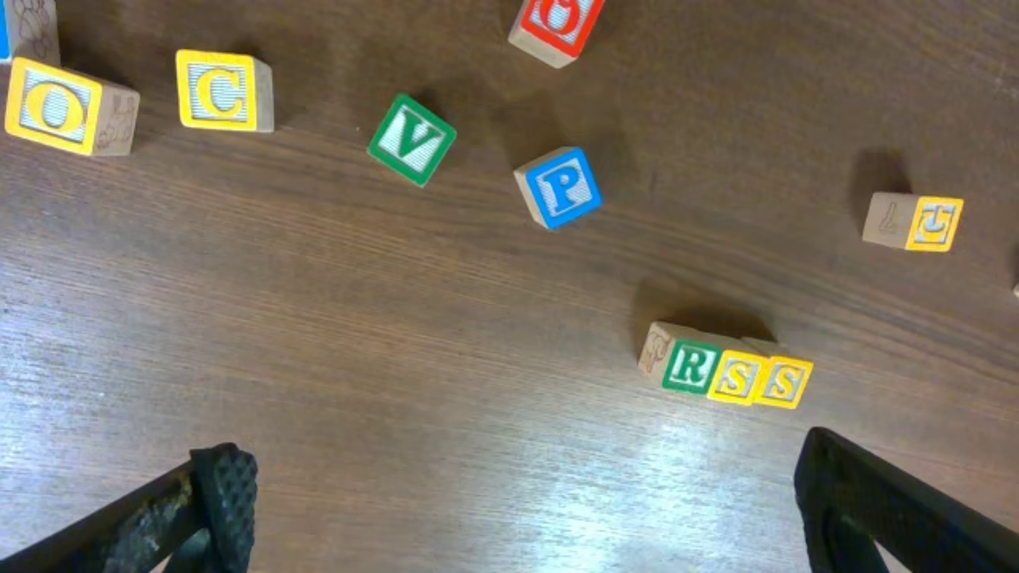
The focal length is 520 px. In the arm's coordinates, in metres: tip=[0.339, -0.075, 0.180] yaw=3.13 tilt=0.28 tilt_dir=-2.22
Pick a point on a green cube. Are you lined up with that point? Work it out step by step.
Green cube: at (411, 142)
Spot straight below the gripper: (448, 270)
Error right in the picture ≈ -0.017 m
Error up in the picture ≈ 0.065 m
Picture right, in the arm's axes = (cos(yaw), sin(yaw)) = (cos(3.13), sin(3.13)) = (-1.000, 0.012)
Picture up, in the arm's axes = (-sin(yaw), cos(yaw)) = (-0.012, -1.000)
Move = error right · picture right + error up · picture up = -0.017 · (-1.000, 0.012) + 0.065 · (-0.012, -1.000) = (0.016, -0.065) m
Target = tip + move = (0.339, -0.075) + (0.016, -0.065) = (0.355, -0.140) m
Distance to move = √(0.016² + (-0.065)²) = 0.067 m
Lined up (within 0.02 m)? 0.067 ≥ 0.02, so no
